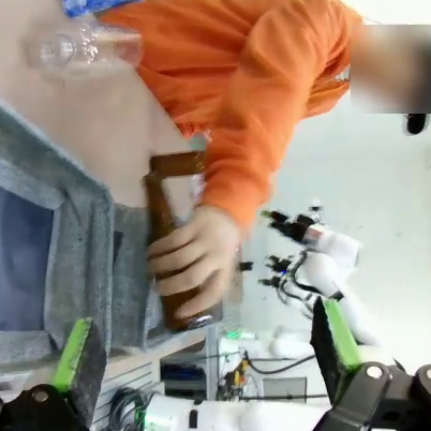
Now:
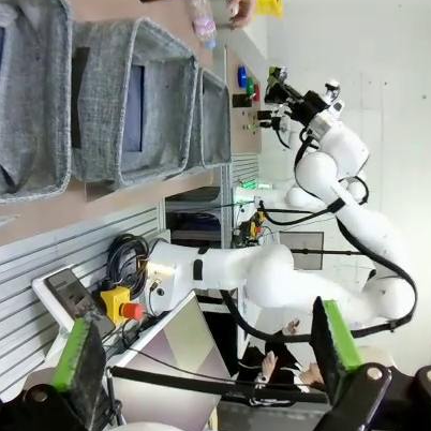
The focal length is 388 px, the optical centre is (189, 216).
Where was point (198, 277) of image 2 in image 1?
[194, 426]
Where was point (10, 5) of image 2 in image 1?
[58, 191]
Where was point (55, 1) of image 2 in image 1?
[100, 193]
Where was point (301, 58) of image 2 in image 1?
[280, 209]
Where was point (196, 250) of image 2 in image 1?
[192, 401]
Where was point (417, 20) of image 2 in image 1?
[388, 162]
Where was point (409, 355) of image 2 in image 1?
out of view
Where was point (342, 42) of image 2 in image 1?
[318, 191]
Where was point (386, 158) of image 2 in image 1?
[364, 299]
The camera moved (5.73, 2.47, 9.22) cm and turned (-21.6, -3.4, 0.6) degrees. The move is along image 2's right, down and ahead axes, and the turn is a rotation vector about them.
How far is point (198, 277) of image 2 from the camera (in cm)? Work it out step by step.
Match in image 1: (194, 426)
Lens distortion: too large to triangulate
Estimated depth: about 101.6 cm
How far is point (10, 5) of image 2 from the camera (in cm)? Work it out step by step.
Match in image 1: (58, 191)
Lens distortion: too large to triangulate
Estimated depth: about 35.9 cm
